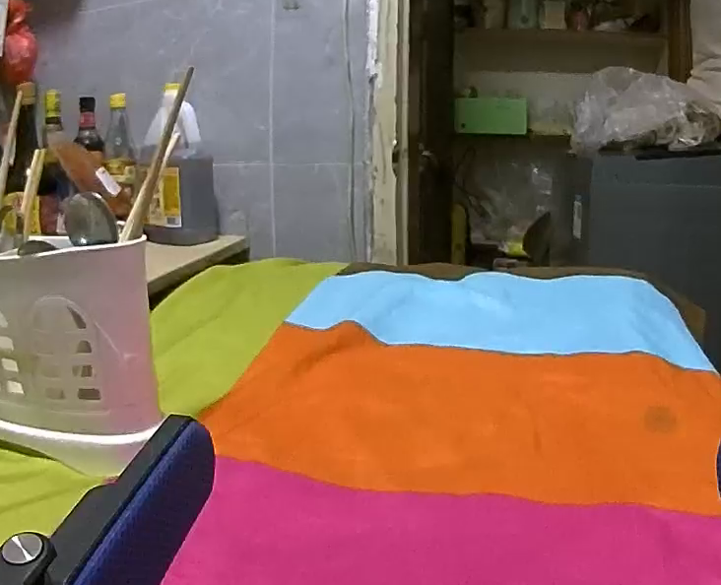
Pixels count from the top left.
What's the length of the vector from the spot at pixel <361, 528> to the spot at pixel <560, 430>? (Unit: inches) 5.7 inches
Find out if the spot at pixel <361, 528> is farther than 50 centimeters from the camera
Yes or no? no
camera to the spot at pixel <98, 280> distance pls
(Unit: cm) 30.2 centimeters
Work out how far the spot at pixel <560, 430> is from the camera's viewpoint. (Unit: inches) 13.6 inches
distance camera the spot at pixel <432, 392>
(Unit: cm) 40.9 centimeters
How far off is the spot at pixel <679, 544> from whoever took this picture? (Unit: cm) 22.6 centimeters
